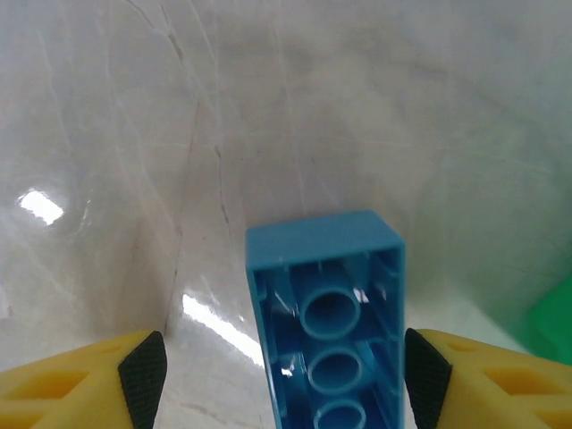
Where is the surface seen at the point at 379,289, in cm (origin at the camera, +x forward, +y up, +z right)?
(8.0, -1.7, 2.3)

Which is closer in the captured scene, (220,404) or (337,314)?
(337,314)

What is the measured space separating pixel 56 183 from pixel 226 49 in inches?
1.95

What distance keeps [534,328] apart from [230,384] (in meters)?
0.10

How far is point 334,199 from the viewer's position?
3.51 inches

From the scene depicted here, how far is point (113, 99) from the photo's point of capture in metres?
0.08

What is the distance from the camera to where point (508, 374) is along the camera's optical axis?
0.07 metres

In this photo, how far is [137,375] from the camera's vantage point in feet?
0.25

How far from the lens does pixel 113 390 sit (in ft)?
0.22

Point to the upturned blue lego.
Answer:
[327,315]

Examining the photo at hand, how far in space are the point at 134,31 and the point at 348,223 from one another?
6.2cm

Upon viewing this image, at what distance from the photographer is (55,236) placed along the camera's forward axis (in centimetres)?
8.5

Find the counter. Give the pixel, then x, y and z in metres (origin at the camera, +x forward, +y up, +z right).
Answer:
(268, 108), at (0.080, 0.024, -0.003)

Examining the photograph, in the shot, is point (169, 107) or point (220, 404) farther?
point (220, 404)

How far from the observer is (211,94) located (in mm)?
78

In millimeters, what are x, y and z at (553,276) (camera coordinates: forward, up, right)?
(105, -18, 82)

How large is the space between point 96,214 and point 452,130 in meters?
0.09

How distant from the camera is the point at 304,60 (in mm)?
77
